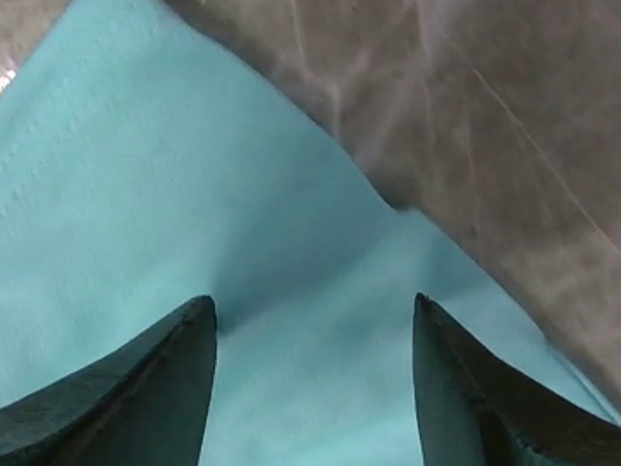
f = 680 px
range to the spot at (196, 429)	13.0 cm
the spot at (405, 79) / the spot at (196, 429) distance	8.1 cm
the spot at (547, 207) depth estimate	15.1 cm
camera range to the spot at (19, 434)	7.9 cm
